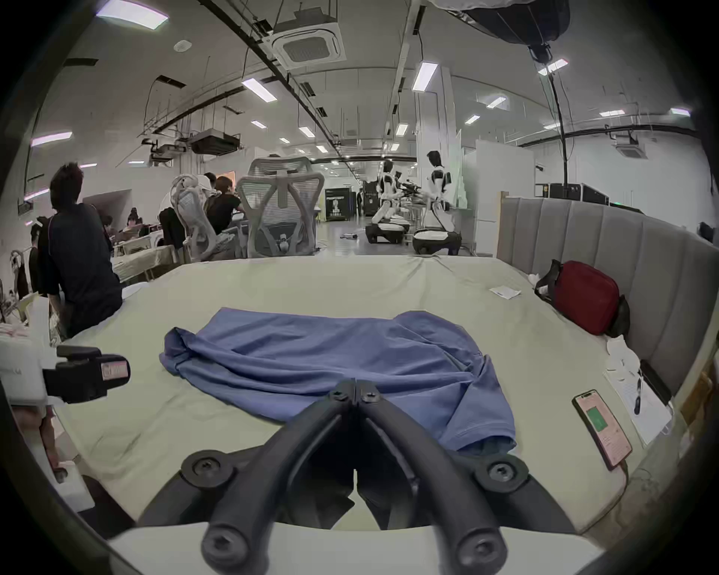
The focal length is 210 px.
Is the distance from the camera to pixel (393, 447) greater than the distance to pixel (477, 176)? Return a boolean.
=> false
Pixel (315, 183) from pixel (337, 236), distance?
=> 356.1 centimetres
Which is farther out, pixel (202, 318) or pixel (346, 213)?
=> pixel (346, 213)
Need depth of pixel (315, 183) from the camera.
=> 113.0 centimetres
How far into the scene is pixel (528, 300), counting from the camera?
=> 54.0 centimetres
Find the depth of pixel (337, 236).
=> 464.1 centimetres
